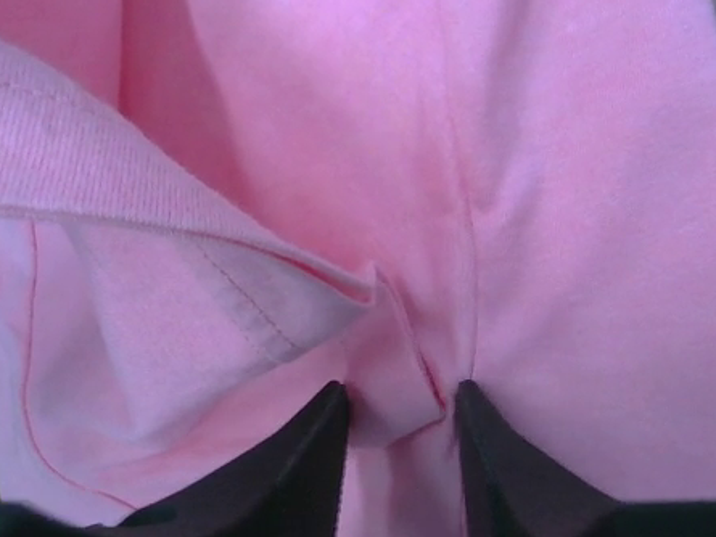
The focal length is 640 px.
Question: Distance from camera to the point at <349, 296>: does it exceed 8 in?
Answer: no

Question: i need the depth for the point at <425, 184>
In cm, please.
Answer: 14.6 cm, roughly.

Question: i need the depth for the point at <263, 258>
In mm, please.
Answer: Estimated at 113 mm.

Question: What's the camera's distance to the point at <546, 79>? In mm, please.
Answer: It's 134 mm away.

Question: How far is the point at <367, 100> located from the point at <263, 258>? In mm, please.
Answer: Looks like 58 mm.

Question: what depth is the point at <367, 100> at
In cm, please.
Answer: 15.4 cm.

